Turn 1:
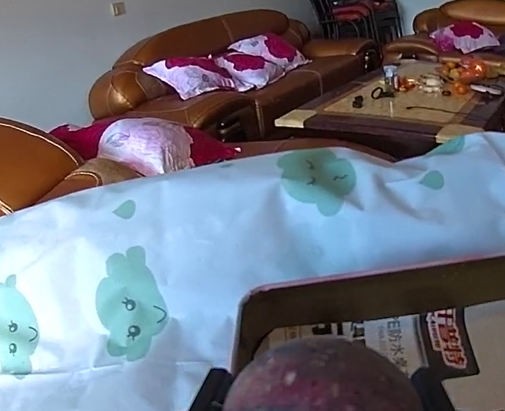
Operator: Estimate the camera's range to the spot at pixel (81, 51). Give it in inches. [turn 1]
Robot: About 93.6 inches.
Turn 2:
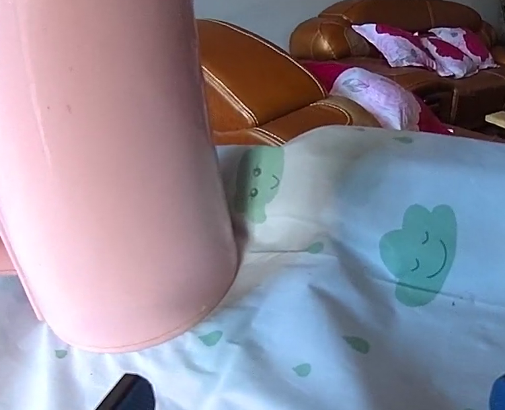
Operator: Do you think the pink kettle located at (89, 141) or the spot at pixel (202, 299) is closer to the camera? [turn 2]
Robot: The pink kettle located at (89, 141).
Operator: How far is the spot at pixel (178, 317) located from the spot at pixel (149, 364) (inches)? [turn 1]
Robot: About 1.2 inches.
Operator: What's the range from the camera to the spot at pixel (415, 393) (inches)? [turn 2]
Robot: About 6.1 inches.
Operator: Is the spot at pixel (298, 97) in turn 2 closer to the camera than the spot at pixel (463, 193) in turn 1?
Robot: No.
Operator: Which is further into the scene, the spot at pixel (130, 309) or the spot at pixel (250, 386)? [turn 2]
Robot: The spot at pixel (130, 309).
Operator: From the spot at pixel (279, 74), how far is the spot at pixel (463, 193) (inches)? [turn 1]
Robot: About 103.1 inches.
